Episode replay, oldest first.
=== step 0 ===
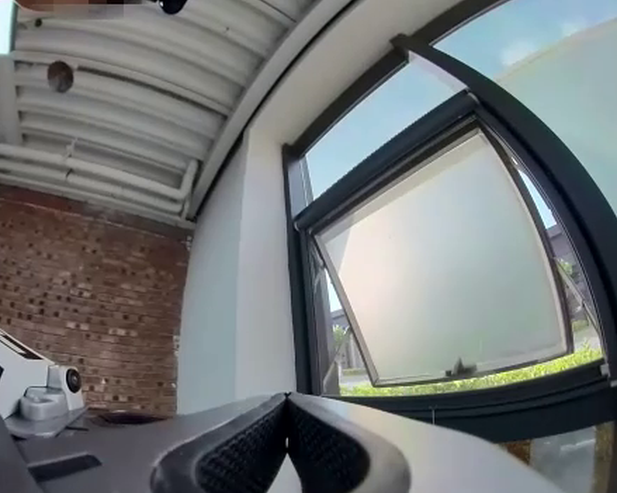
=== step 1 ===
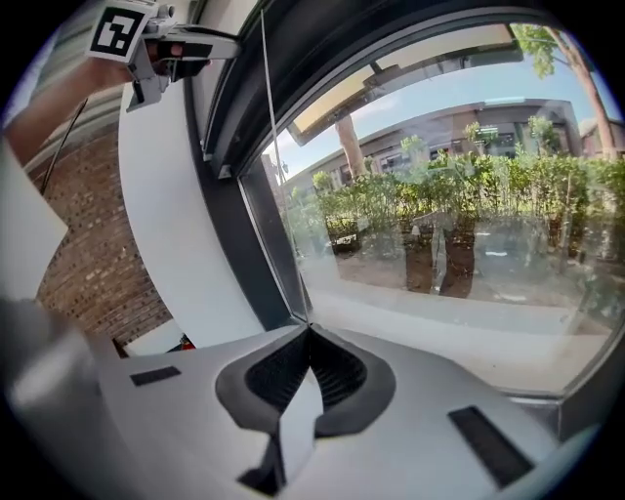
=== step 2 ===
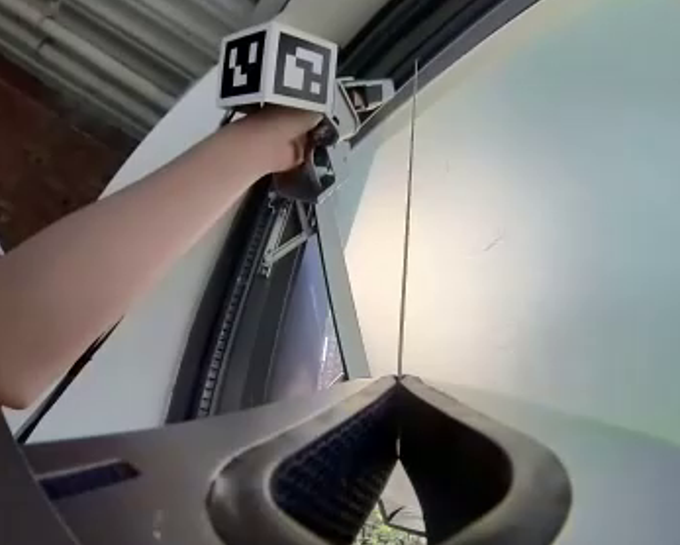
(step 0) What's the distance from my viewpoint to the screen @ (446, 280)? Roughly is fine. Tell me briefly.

Depth: 68 cm.

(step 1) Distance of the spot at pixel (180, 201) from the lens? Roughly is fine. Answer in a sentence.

I'd say 34 cm.

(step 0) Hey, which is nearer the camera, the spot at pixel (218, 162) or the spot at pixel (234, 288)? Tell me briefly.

The spot at pixel (234, 288), by the look of it.

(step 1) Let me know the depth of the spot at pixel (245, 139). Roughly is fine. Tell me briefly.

Looks like 24 cm.

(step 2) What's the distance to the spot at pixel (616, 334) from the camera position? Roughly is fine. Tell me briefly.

Approximately 24 cm.

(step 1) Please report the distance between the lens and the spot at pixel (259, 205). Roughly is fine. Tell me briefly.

Maybe 44 cm.

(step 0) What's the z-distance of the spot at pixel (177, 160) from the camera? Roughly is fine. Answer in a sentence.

It's about 166 cm away.

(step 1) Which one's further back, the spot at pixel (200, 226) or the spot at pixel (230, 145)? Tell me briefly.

The spot at pixel (200, 226), by depth.

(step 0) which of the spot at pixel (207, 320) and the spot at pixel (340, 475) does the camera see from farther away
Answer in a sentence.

The spot at pixel (207, 320) is the more distant one.

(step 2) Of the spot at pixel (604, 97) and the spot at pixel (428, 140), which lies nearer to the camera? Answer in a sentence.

The spot at pixel (604, 97) is closer to the camera.

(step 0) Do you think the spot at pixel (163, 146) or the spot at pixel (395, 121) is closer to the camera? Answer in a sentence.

That's the spot at pixel (395, 121).

